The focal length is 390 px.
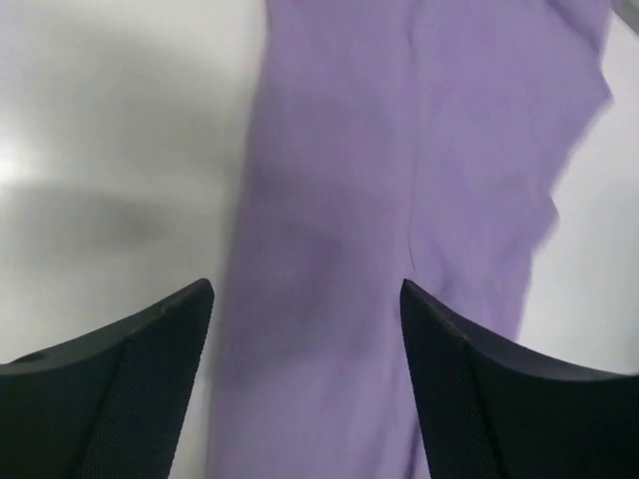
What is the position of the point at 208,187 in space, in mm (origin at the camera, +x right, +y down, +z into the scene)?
(-49, -25, 174)

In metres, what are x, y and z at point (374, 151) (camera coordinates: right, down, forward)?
(0.031, -0.051, 0.217)

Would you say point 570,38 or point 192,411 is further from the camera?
point 570,38

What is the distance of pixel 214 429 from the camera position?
0.647 ft

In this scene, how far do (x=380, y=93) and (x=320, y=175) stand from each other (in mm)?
57

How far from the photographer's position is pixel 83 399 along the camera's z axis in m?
0.063

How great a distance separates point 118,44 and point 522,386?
0.169 metres

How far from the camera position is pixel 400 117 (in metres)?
0.221

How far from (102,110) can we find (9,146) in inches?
1.30

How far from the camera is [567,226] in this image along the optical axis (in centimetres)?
33.7

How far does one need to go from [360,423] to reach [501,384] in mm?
212

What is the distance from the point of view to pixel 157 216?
0.165 meters

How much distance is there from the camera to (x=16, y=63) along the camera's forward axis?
13.3 centimetres

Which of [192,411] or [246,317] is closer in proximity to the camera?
[192,411]

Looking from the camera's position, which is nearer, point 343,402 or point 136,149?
point 136,149

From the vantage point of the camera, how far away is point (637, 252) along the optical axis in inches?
16.73

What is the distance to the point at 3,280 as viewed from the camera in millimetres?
142

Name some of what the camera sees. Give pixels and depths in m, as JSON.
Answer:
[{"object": "lavender t-shirt", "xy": [399, 150], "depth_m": 0.225}]
